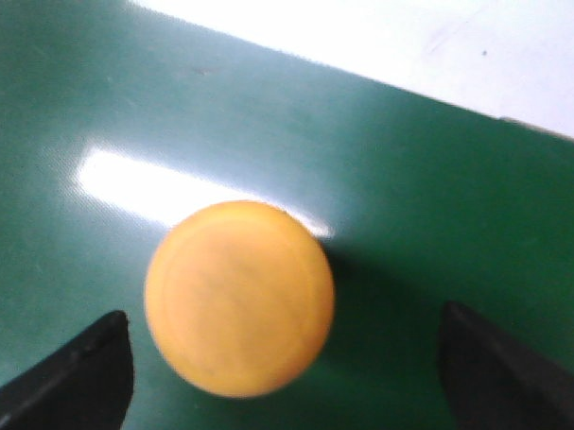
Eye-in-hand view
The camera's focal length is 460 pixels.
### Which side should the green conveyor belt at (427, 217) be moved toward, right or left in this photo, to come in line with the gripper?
Left

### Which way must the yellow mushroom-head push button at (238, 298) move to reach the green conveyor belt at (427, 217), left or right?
Right

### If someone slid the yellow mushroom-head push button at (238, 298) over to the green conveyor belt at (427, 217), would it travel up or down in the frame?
Up

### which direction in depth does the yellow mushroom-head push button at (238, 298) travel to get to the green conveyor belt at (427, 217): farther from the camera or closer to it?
Farther

